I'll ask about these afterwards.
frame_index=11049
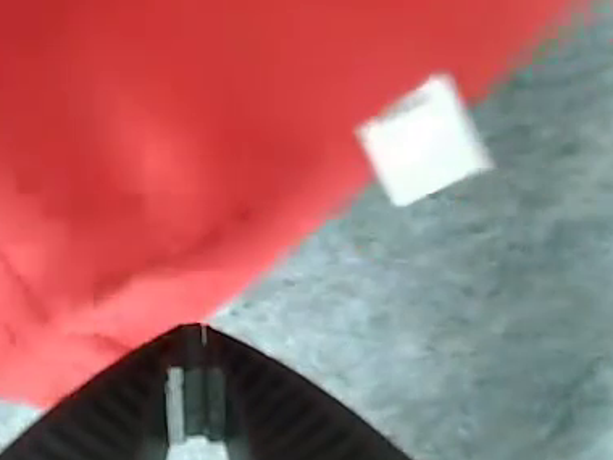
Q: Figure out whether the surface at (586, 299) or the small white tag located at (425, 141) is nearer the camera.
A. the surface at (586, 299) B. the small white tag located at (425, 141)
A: B
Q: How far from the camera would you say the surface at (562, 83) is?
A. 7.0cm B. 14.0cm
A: B
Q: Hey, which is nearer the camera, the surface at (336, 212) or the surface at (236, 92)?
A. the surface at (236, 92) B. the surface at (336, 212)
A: A
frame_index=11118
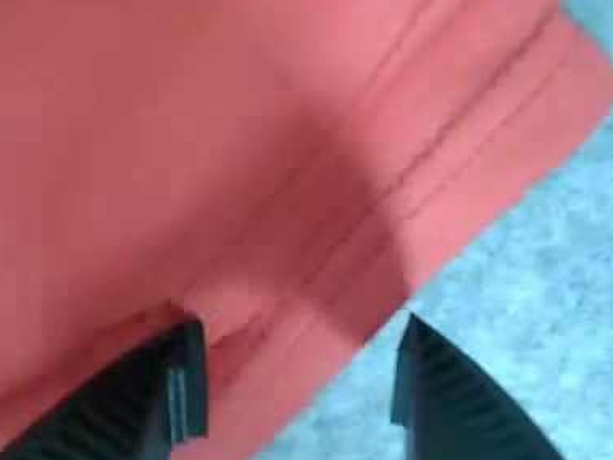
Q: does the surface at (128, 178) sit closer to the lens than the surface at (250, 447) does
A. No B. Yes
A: B
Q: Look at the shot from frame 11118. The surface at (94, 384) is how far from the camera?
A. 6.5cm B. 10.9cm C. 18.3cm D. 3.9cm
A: B
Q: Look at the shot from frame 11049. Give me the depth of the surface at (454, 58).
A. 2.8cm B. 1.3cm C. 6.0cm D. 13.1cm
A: D
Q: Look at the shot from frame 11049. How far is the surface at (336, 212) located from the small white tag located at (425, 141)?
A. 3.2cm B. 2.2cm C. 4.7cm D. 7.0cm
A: B
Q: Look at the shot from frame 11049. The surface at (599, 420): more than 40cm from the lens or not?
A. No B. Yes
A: A
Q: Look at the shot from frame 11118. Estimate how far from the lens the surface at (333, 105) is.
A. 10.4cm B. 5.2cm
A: A
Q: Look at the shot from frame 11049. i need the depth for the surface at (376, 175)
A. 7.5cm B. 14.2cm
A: B
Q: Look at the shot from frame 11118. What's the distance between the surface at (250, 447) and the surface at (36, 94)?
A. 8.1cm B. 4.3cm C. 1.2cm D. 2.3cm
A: A
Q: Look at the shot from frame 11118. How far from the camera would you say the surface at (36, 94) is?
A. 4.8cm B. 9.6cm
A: B
